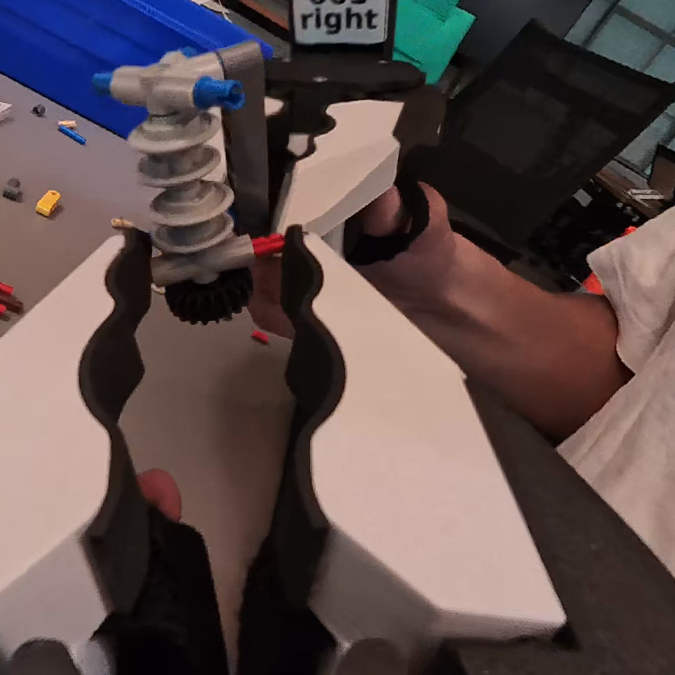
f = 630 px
Input: hey which is further back, the grey coil spring at column 184, row 181 or the blue bin at column 49, row 17
Output: the blue bin
Input: hey which is further back, pixel column 446, row 45 or the black gear at column 206, row 299
Output: pixel column 446, row 45
Input: hey which is further back, pixel column 322, row 597 or pixel column 127, row 149
Output: pixel column 127, row 149
Input: hey which is further back, pixel column 490, row 476 or pixel column 518, row 64
Output: pixel column 518, row 64
Input: So how far away from us is pixel column 432, row 458 in this picture? [centimeters] Write numbers in words.
Output: nine centimetres
Input: What's the spatial distance between the grey coil spring at column 184, row 181 and the blue bin at column 49, row 17? [centimeters] Write numbers in words.
Output: forty-five centimetres
Input: what is distance between the black gear at column 206, row 299 and pixel column 446, row 45
[centimeters] Write numbers in words.
Output: one hundred thirty-six centimetres
Input: What is the Euclidean distance between pixel column 127, row 149 and pixel column 490, row 476? [centimeters] Write numbers in words.
Output: fifty centimetres
